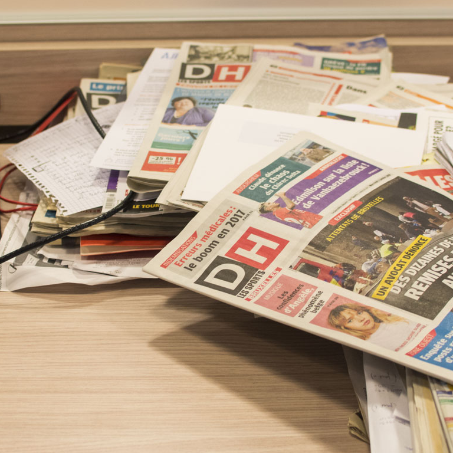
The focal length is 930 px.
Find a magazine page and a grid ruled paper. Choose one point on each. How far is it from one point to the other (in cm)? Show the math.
Magazine page: pixel (213, 89), depth: about 104.0 cm
Grid ruled paper: pixel (67, 161), depth: about 99.0 cm
Offset across the image: about 17.8 cm
Depth offset = 104.0 - 99.0 = 5.0 cm
Total distance = sqrt(offset across the image^2 + depth offset^2) = sqrt(17.8^2 + 5.0^2) = 18.5 cm
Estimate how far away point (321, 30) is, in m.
1.155
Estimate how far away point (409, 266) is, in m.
0.788
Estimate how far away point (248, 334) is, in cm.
83.4
